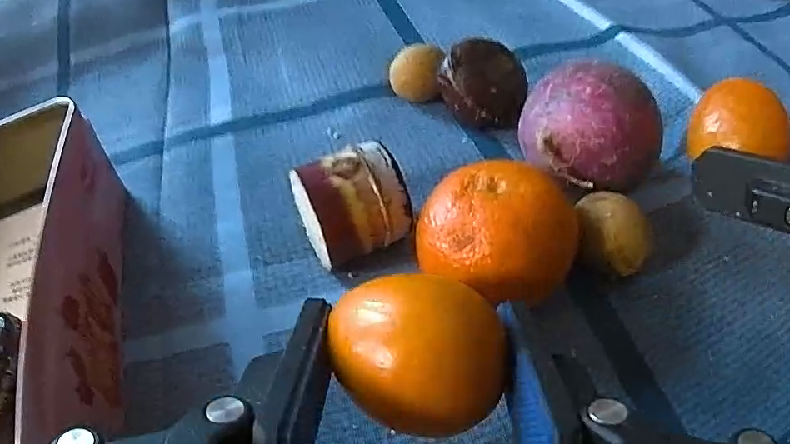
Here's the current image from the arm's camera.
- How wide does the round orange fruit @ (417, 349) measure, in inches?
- 1.4in.
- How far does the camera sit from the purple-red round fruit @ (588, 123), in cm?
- 15.1cm.
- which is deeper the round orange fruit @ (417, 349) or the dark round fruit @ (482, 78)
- The dark round fruit.
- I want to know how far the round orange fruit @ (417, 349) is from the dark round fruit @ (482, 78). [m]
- 0.135m.
